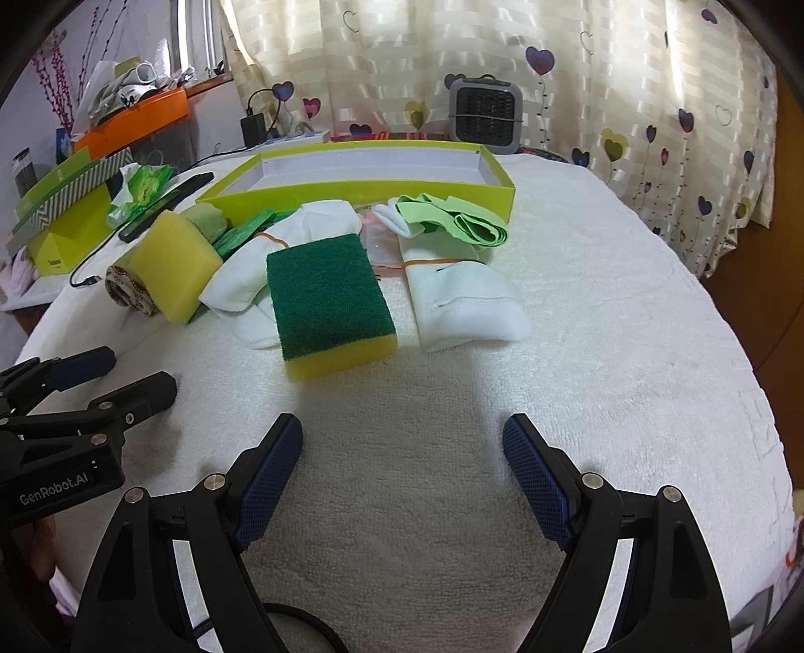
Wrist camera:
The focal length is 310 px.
> For my lab report, what is the width of the green-topped sponge at <333, 318>?
4.4 cm.
> Give the depth of the green-topped sponge at <333, 318> relative to the camera.
11.7 cm.
> How far is the small grey fan heater at <484, 107> from me, looking through this camera?
37.4 cm.
